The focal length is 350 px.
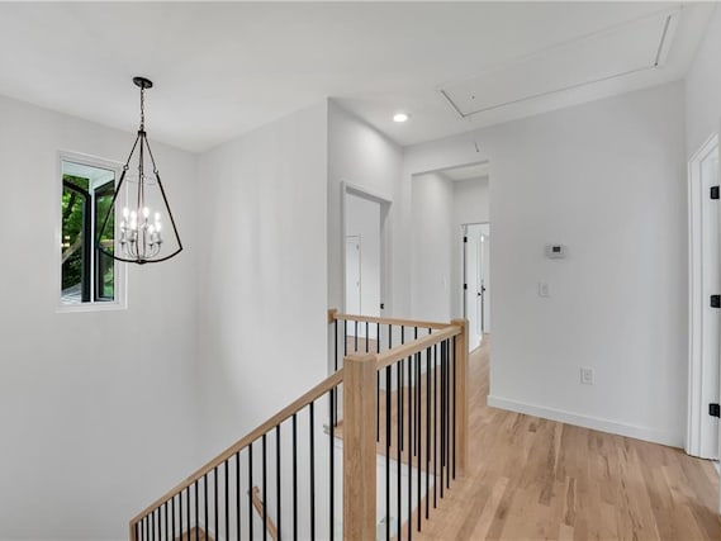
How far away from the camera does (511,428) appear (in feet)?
9.84

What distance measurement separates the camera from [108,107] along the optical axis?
3.00m

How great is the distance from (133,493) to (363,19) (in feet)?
16.1

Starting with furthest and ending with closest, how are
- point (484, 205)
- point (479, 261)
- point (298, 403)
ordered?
point (479, 261), point (484, 205), point (298, 403)

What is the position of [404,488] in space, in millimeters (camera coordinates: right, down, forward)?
(301, 1517, 2447)

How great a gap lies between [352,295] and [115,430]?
145 inches

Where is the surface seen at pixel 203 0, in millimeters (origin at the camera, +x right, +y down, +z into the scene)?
(-843, -1441, 1820)

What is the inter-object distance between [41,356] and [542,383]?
4.55 meters

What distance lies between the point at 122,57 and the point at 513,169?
3.32 m

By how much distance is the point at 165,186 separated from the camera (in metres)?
4.01

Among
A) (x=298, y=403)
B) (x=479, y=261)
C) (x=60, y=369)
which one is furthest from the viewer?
(x=479, y=261)

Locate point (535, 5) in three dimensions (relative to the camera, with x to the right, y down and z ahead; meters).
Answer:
(0.94, -1.44, 1.95)

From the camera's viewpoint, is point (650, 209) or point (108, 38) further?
point (650, 209)

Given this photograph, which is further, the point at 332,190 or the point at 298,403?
the point at 332,190

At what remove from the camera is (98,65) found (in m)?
2.36

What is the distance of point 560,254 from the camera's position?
318cm

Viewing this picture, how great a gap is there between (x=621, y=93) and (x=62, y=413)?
564 centimetres

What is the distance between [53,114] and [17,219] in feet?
3.36

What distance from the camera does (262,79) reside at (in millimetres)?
2618

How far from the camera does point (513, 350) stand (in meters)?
3.40

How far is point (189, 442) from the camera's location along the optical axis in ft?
13.8

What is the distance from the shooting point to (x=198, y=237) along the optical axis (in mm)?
4313

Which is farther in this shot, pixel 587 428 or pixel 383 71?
pixel 587 428
